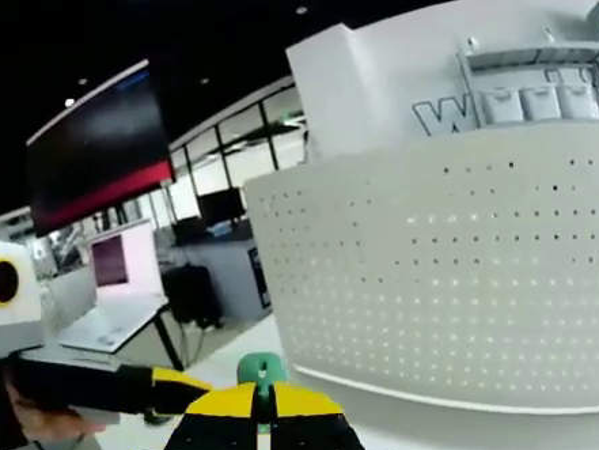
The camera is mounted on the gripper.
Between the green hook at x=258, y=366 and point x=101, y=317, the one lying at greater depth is point x=101, y=317.
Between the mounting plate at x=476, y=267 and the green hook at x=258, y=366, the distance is 0.28 m.
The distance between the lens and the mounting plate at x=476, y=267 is 0.29 m.
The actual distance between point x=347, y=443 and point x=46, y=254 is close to 5.22 m.
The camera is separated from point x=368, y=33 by 2.43 m.
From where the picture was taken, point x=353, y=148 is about 2.67 m away.
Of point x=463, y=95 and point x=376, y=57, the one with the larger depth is point x=376, y=57.
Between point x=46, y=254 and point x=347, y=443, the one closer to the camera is point x=347, y=443.
